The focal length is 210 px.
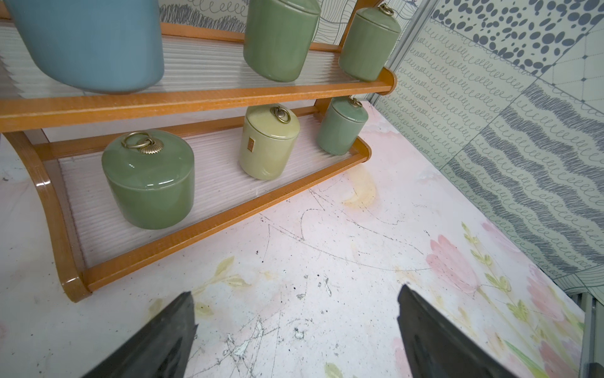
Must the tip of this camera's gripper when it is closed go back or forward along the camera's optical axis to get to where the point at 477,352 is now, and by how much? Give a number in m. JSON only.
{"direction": "back", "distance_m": 0.034}

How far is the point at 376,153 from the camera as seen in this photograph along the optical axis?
0.55m

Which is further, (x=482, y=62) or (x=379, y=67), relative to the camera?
(x=482, y=62)

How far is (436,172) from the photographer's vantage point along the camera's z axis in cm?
59.3

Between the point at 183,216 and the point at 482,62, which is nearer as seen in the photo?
the point at 183,216

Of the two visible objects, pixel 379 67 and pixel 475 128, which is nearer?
pixel 379 67

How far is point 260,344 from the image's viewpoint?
0.22 m

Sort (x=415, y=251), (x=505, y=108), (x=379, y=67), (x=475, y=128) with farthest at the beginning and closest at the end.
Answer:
1. (x=475, y=128)
2. (x=505, y=108)
3. (x=415, y=251)
4. (x=379, y=67)

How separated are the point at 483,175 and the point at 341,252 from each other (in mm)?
543

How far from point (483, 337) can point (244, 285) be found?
363 mm

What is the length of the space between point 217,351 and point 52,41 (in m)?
0.25

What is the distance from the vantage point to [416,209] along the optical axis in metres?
0.46

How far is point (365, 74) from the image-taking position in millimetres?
345

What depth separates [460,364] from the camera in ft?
0.20

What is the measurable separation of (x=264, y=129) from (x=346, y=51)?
19.3 cm

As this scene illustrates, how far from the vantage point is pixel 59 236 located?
0.19 meters

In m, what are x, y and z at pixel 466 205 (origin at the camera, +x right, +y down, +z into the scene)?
(0.432, 0.051, 0.540)

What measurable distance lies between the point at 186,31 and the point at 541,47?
28.21 inches

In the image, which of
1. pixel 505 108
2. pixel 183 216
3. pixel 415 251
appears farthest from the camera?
pixel 505 108

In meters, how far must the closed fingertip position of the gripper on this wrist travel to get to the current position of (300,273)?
0.20

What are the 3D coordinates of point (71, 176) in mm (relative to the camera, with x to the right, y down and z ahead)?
(-276, -8, 257)

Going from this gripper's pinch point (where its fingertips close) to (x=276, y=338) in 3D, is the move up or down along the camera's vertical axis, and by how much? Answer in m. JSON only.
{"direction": "down", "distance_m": 0.106}

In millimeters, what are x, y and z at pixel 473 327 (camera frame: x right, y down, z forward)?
(269, 204, 322)

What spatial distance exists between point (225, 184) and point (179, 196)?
0.346 ft

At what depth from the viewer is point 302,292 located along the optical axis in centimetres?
26.9

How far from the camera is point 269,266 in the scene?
0.902 ft

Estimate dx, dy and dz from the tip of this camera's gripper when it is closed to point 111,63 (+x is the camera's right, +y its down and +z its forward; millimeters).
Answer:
(-118, -122, 39)
